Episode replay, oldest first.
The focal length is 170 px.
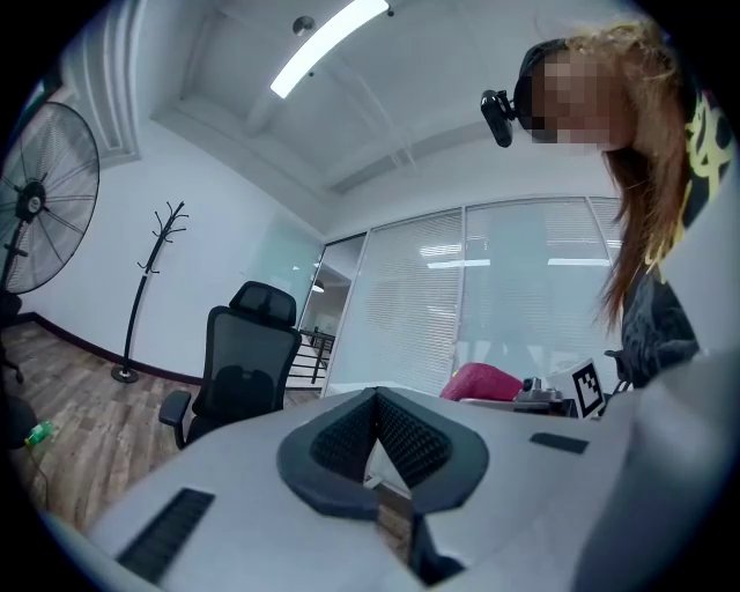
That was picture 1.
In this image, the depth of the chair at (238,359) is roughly seventy-five centimetres.
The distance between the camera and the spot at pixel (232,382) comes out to sixty-nine centimetres.
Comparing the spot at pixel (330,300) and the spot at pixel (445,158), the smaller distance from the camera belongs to the spot at pixel (445,158).
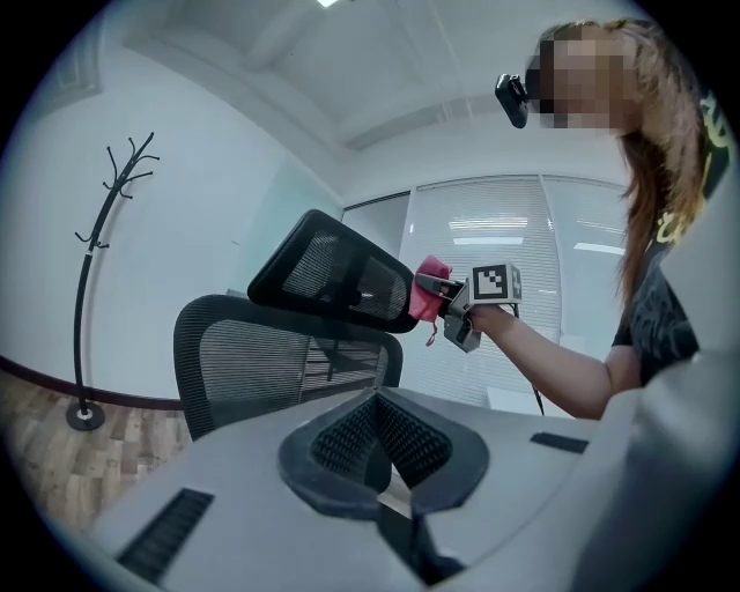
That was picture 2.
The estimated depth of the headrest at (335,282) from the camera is thirty-one centimetres.
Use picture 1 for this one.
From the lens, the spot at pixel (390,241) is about one hundred eighty-three centimetres away.
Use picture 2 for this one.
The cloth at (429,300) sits thirty-four centimetres from the camera.
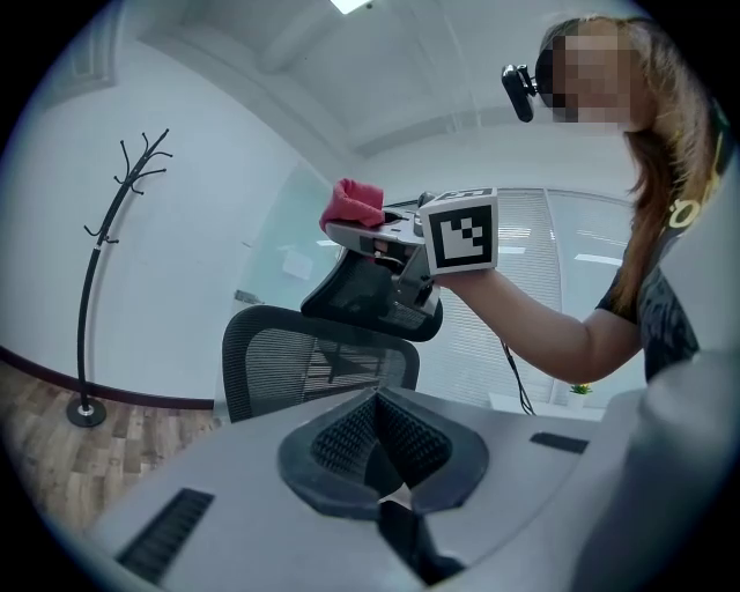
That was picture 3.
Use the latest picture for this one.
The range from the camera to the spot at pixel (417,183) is one hundred sixty-three centimetres.
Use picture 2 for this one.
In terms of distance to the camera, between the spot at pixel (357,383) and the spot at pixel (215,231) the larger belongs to the spot at pixel (215,231).
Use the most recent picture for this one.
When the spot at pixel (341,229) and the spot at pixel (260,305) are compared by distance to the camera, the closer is the spot at pixel (341,229).
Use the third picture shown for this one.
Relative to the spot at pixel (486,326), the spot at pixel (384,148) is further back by one hundred six centimetres.
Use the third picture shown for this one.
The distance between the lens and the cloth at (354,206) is eighteen centimetres.
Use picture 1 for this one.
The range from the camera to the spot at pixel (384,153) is one hundred ninety centimetres.
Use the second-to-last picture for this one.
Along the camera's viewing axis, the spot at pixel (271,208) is one hundred thirty-two centimetres out.
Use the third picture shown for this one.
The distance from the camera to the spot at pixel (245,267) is one hundred nineteen centimetres.
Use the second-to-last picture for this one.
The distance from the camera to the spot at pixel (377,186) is one hundred seventy-six centimetres.
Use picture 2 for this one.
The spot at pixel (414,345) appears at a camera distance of one hundred eighteen centimetres.
